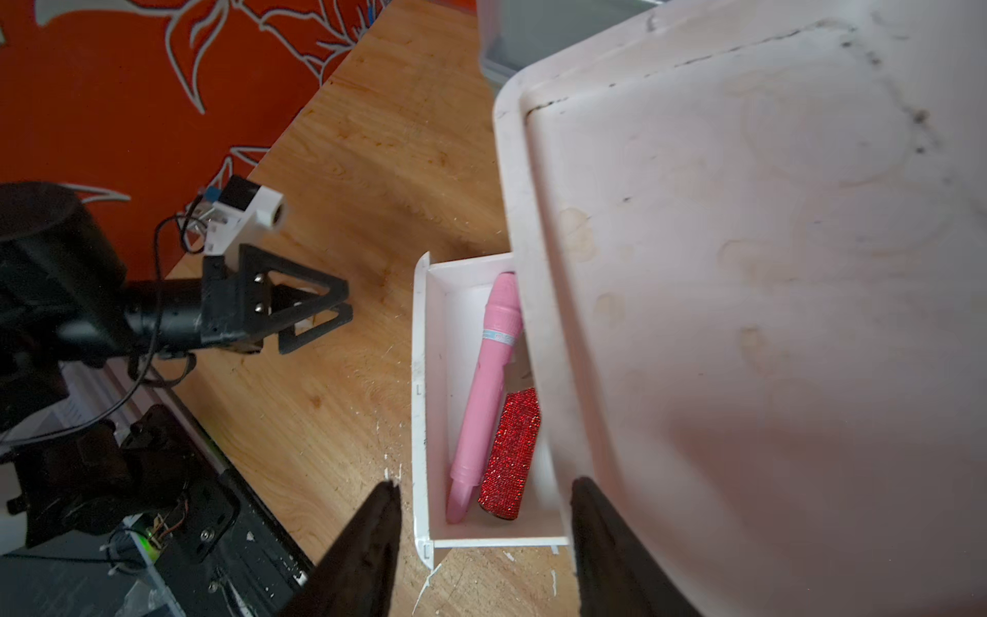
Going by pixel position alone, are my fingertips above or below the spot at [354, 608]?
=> Above.
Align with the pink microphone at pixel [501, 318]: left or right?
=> Right.
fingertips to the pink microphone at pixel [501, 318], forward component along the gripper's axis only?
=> 9.9 in.
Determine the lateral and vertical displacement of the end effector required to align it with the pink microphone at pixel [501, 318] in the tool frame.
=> Right 0.6 in; down 3.4 in.
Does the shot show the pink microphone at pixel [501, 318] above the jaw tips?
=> Yes.
